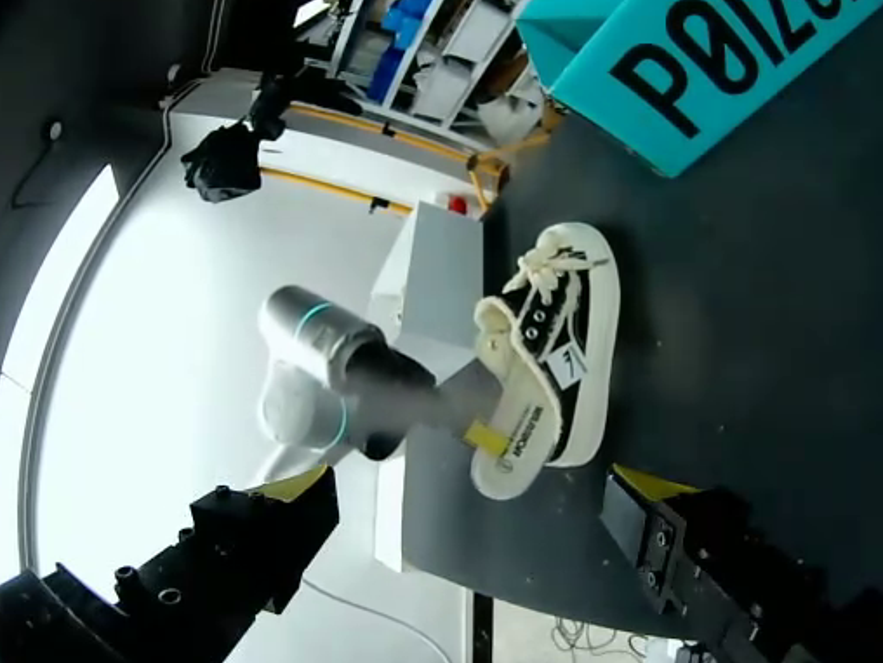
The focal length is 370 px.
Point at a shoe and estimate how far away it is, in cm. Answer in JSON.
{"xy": [550, 328], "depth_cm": 32.3}
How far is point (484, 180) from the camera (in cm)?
229.8
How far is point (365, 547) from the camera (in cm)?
146.4
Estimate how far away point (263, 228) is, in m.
1.77
